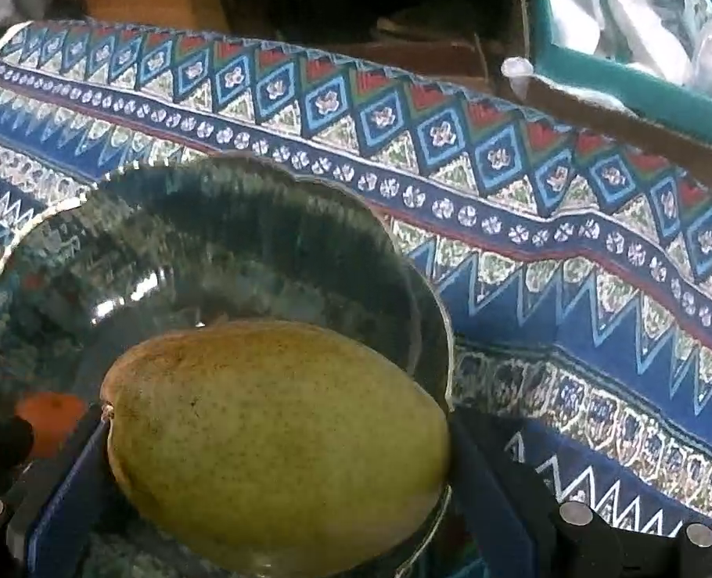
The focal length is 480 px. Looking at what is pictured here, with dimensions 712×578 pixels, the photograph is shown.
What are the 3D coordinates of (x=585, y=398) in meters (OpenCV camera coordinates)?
(0.095, 0.044, 0.178)

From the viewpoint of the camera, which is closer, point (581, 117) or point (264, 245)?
point (264, 245)

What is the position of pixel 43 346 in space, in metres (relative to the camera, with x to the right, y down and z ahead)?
(-0.177, 0.034, 0.233)

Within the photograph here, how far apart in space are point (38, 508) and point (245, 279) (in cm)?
17.8

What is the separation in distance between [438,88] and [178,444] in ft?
0.826

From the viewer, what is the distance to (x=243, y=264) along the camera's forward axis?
23.6 cm

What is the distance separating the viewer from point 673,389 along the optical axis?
0.187 meters

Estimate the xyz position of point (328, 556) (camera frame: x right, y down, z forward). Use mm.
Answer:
(-4, 53, 85)

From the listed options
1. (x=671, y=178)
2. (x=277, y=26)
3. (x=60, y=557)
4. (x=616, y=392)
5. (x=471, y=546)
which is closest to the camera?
(x=60, y=557)

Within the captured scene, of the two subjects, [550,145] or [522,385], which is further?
[550,145]

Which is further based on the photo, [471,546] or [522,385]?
[522,385]

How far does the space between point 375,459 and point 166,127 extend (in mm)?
283

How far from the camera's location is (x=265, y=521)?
0.079m

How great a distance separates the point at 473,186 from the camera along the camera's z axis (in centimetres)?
25.0

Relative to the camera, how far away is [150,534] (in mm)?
188

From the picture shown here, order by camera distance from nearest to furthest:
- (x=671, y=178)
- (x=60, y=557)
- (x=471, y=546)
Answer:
(x=60, y=557) < (x=471, y=546) < (x=671, y=178)

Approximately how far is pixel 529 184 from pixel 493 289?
0.217ft

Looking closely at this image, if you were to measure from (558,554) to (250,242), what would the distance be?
7.83 inches

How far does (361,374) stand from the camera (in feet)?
0.295

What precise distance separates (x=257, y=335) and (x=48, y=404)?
0.148 m

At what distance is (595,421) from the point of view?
0.175 metres

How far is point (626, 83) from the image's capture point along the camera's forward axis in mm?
319

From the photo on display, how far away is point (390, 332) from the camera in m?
0.199
